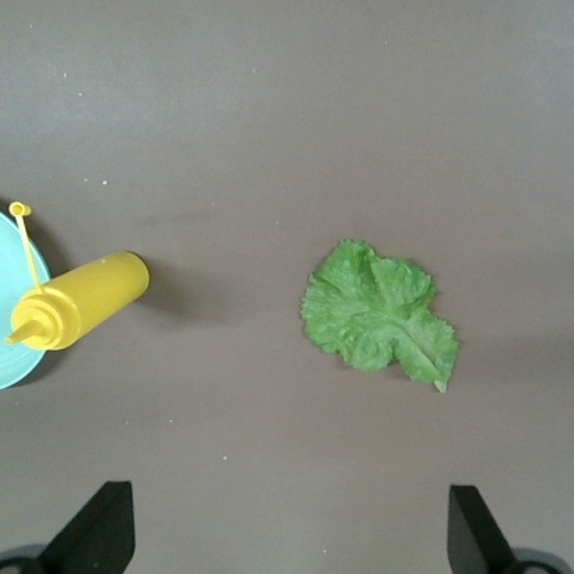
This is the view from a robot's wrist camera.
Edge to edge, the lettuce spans 0.152 meters.
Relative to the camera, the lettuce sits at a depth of 0.497 meters.
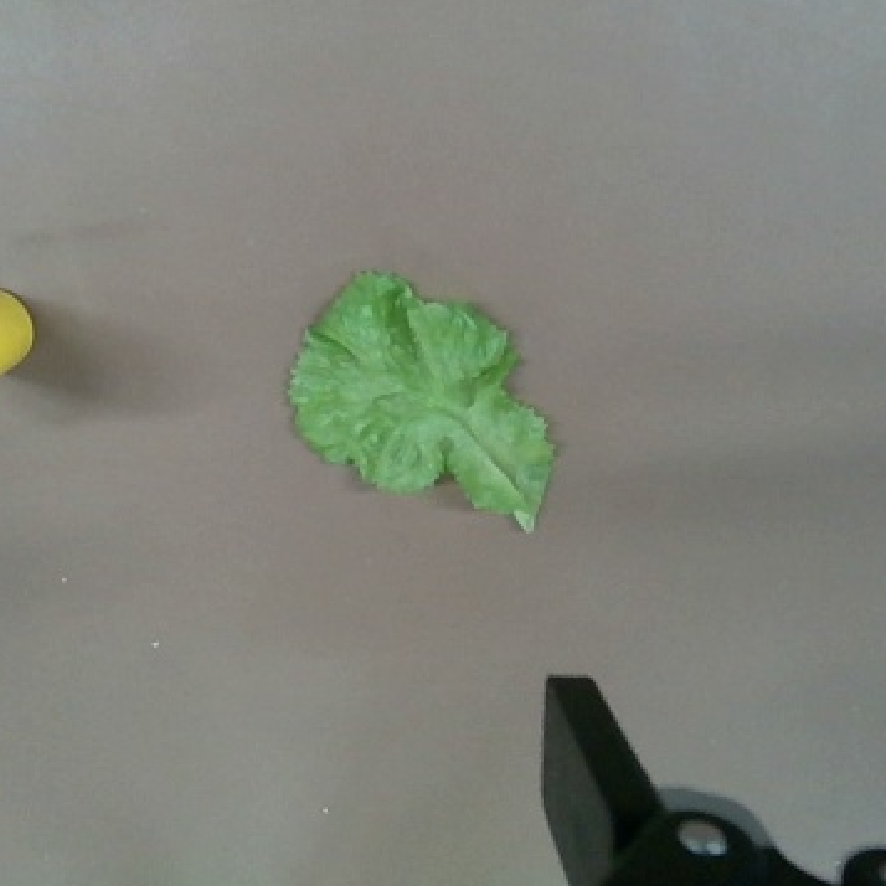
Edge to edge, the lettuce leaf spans 0.146 meters.
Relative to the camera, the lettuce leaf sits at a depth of 0.525 meters.
